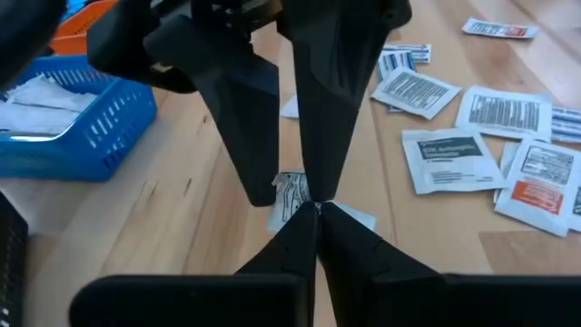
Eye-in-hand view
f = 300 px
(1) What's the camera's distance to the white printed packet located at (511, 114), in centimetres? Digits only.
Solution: 21.3
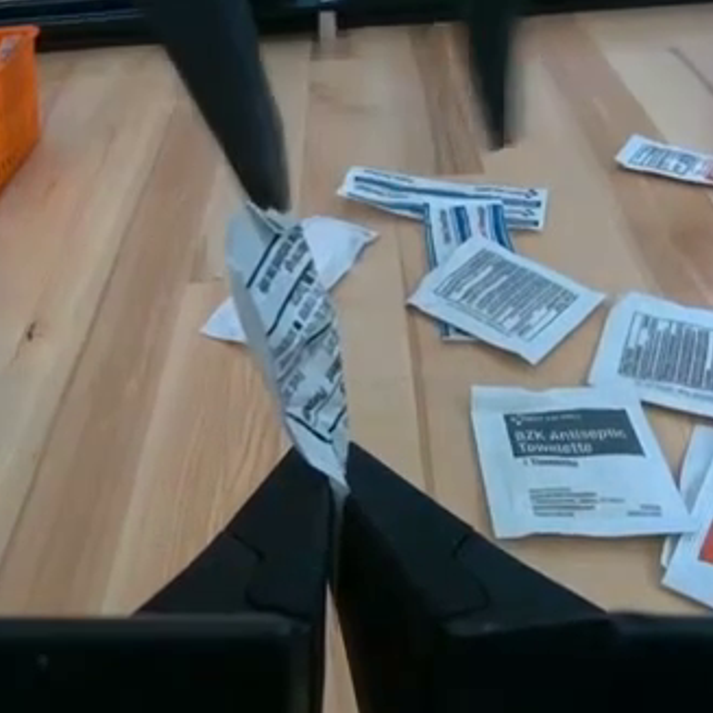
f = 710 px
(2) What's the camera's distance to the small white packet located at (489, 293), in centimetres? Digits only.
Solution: 26.9
